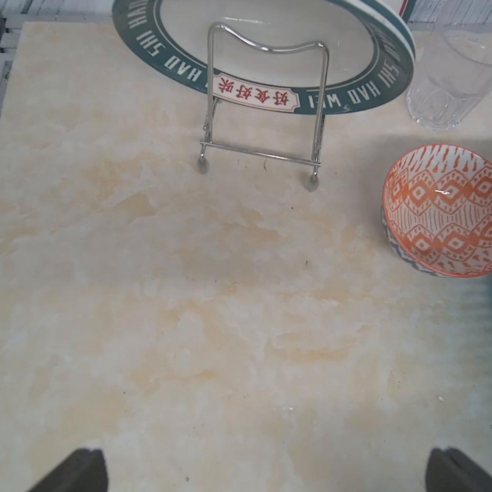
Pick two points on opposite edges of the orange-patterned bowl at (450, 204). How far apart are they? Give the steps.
Real size ~ 10.9 cm
Opposite edges: (451, 145), (451, 276)
Apparent size = 276 - 145 = 131 px
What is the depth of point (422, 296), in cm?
32.3
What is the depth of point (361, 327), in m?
0.312
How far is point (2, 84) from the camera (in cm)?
40.3
